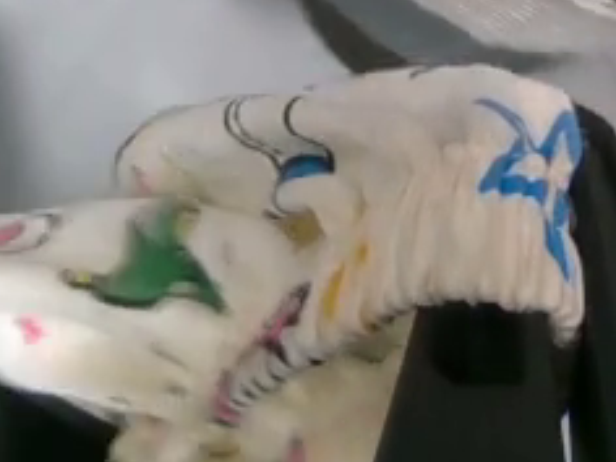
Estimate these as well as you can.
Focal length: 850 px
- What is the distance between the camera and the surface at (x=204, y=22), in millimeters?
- From the viewpoint of this photo, the surface at (x=204, y=22) is 930 millimeters away.
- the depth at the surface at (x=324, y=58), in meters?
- In camera coordinates, the surface at (x=324, y=58) has a depth of 0.975 meters.
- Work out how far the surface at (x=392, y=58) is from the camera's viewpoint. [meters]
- From where the picture was taken, the surface at (x=392, y=58) is about 0.848 meters away.
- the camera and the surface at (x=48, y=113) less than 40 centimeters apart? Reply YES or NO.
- NO
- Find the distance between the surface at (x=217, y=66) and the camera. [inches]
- The distance from the camera to the surface at (x=217, y=66) is 36.8 inches.
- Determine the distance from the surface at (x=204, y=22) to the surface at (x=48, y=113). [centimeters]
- Between the surface at (x=204, y=22) and the surface at (x=48, y=113), the distance is 18.5 centimeters.
